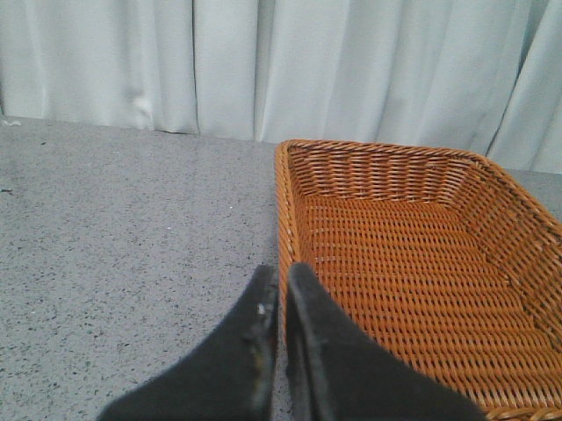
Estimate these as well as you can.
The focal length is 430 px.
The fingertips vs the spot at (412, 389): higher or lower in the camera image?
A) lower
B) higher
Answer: B
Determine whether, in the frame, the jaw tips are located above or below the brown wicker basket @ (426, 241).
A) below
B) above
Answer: A
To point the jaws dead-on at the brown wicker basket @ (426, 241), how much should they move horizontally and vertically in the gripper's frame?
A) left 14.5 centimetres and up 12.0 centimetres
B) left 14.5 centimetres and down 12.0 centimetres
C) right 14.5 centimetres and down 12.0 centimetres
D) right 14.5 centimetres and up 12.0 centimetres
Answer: C
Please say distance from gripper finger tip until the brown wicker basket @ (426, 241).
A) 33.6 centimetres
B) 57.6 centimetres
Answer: A
